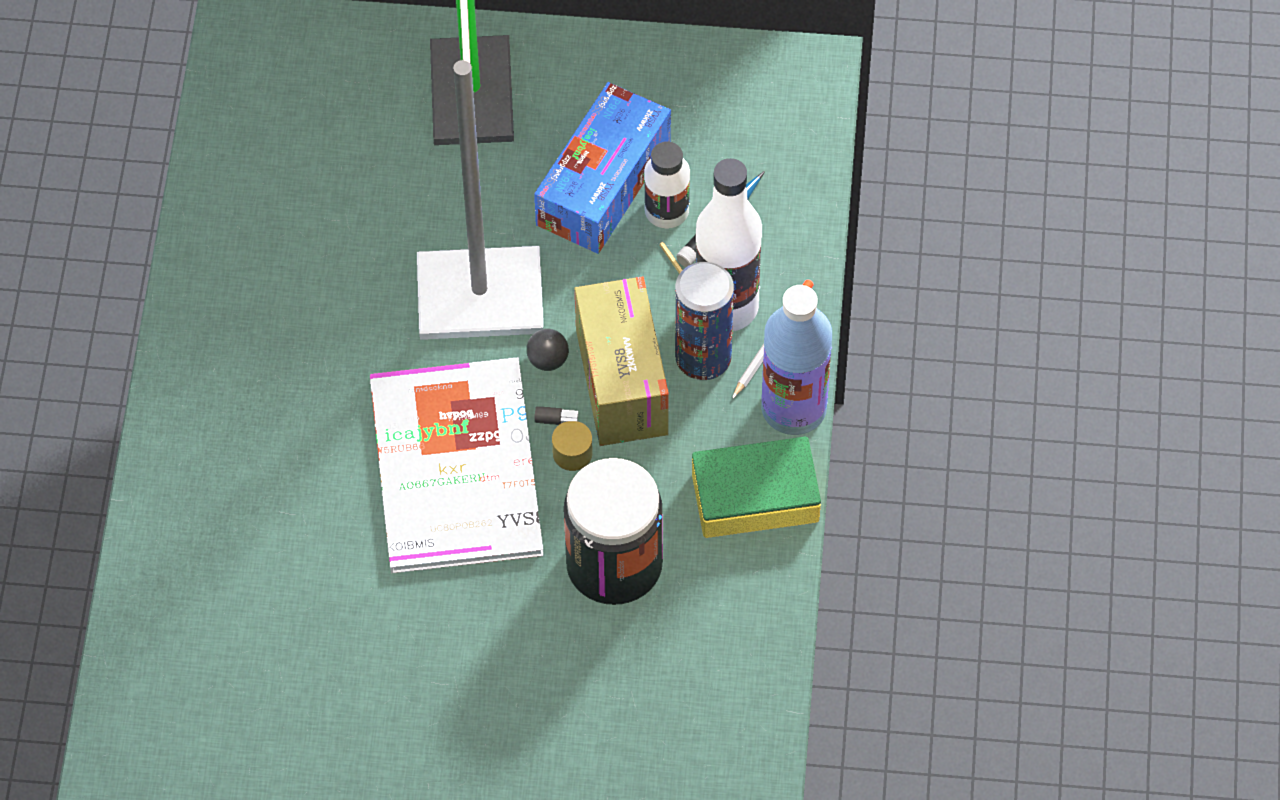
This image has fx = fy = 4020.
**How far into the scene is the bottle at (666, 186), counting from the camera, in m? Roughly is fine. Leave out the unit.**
3.8

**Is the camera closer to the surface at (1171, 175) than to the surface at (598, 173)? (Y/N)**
N

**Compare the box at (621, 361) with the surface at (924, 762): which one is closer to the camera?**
box at (621, 361)

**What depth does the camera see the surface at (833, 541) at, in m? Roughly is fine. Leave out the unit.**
4.7

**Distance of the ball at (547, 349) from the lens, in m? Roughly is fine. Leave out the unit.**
3.7

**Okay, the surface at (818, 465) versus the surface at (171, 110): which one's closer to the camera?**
surface at (818, 465)

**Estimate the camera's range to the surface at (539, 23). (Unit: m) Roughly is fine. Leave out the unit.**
4.0

